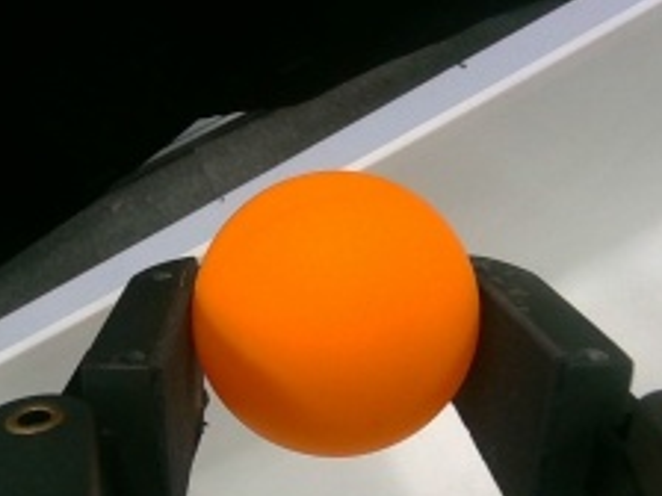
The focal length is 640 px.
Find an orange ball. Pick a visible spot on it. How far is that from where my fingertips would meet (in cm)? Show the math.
Where the fingertips would meet: pixel (333, 361), depth ~ 11.2 cm
Orange ball: pixel (338, 296), depth ~ 8.6 cm
Ahead = object depth - fingertip depth = 8.6 - 11.2 = -2.6 cm
Right of the fingertips ~ -0.1 cm
Down from the fingertips ~ -1.0 cm
Total distance = sqrt(ahead**2 + right**2 + down**2) = sqrt((-2.6)**2 + (-0.1)**2 + (-1.0)**2) = 2.8 cm
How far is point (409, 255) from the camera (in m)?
0.09
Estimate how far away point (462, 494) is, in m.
0.20
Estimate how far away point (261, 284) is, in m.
0.09
